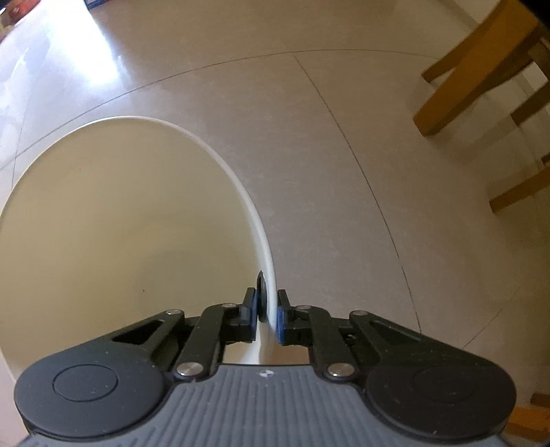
Input: Can you tell how far the spot at [210, 107] is from the camera in inches?
Output: 17.8 in.
Input: how much deeper in the frame is the spot at [286, 47] than the spot at [249, 149]
Measure in inches.
Output: 3.9 in.
Input: In this picture, how far from the camera is the spot at [232, 76] in inches?
Output: 19.1 in.
Input: The spot at [79, 225] is it farther from camera than the spot at [281, 232]? Return a boolean.
Output: False
Input: From the camera, how far is the spot at [308, 199] in inches?
Output: 16.4 in.
